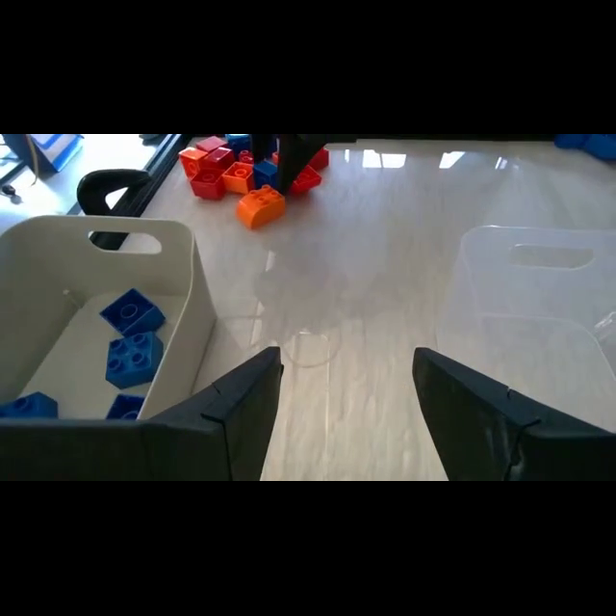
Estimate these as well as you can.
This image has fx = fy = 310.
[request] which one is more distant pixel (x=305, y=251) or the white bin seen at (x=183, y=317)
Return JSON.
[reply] {"value": "pixel (x=305, y=251)"}
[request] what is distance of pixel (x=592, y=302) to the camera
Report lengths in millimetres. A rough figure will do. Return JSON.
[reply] {"value_mm": 238}
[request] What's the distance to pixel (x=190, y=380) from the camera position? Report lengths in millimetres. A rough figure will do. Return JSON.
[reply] {"value_mm": 222}
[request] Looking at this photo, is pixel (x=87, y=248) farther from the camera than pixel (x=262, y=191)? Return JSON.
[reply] {"value": false}
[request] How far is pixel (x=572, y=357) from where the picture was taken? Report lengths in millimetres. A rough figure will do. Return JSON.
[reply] {"value_mm": 235}
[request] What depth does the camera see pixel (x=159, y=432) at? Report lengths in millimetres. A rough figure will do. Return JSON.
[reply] {"value_mm": 41}
